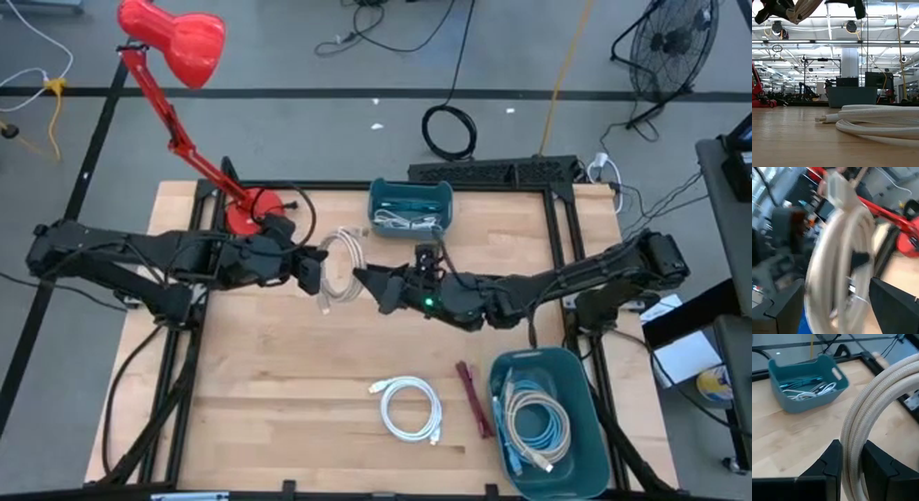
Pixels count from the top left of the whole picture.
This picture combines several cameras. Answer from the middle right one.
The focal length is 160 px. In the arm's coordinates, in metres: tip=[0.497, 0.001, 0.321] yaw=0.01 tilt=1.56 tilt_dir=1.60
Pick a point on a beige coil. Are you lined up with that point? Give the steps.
Beige coil: pixel (842, 261)
Spot straight below the gripper: (836, 284)
Error right in the image ≈ 0.013 m
Error up in the image ≈ 0.009 m
Image right, in the arm's axes = (cos(yaw), sin(yaw)) = (cos(0.01), sin(0.01)) = (1.000, 0.010)
Image up, in the arm's axes = (-sin(yaw), cos(yaw)) = (-0.010, 1.000)
Move = error right * image right + error up * image up = 0.013 * (1.000, 0.010) + 0.009 * (-0.010, 1.000) = (0.013, 0.009) m
Target = tip + move = (0.497, 0.001) + (0.013, 0.009) = (0.510, 0.010) m
Length of the move = sqrt(0.013^2 + 0.009^2) = 0.016 m
Lined up (within 0.02 m)? 0.016 < 0.02, so yes
